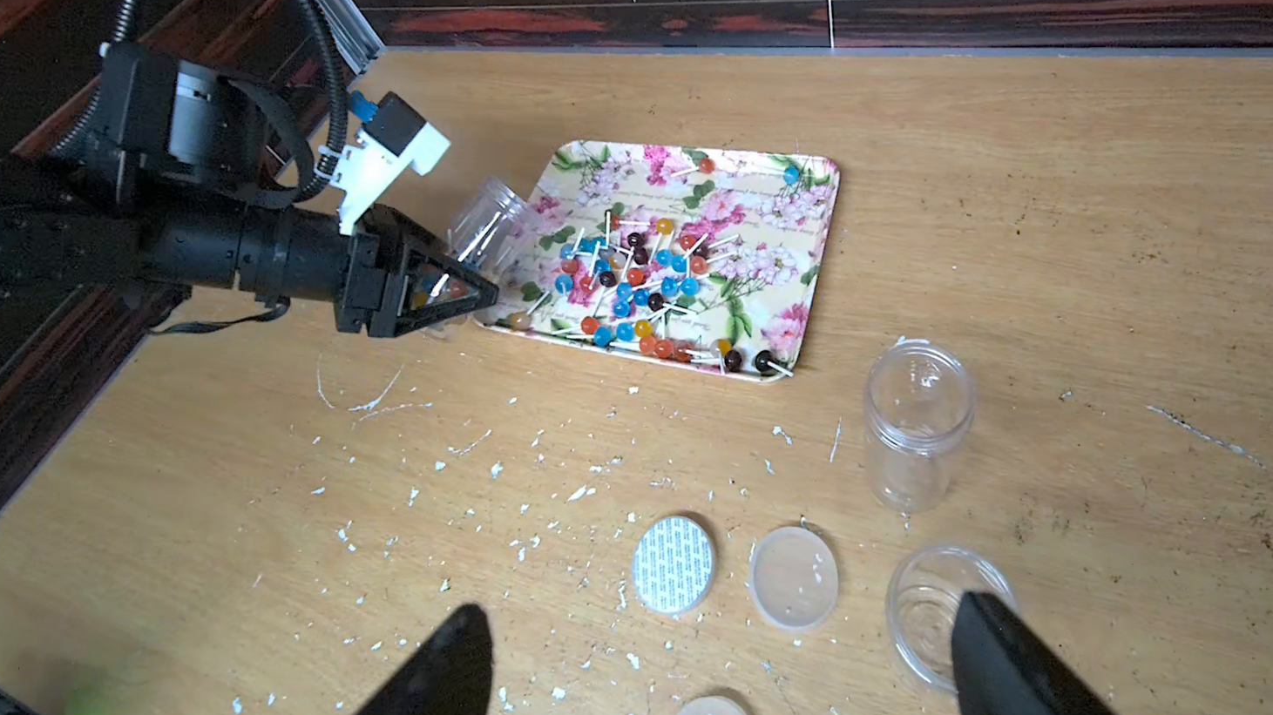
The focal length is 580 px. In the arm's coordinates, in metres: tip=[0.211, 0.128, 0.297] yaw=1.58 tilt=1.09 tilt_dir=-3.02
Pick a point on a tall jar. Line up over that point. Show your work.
Tall jar: at (919, 387)
Where the gripper would land: (821, 710)
Gap right in the image ≈ 0.068 m
Gap up in the image ≈ 0.124 m
Image right, in the arm's axes = (cos(yaw), sin(yaw)) = (cos(1.58), sin(1.58)) = (-0.009, 1.000)
Image up, in the arm's axes = (-sin(yaw), cos(yaw)) = (-1.000, -0.009)
Move = gap right · image right + gap up · image up = 0.068 · (-0.009, 1.000) + 0.124 · (-1.000, -0.009) = (-0.125, 0.067) m
Target = tip + move = (0.211, 0.128) + (-0.125, 0.067) = (0.086, 0.195) m
Length of the move = √((-0.125)² + 0.067²) = 0.142 m
Lined up already (within 0.02 m)? 0.142 ≥ 0.02, so no
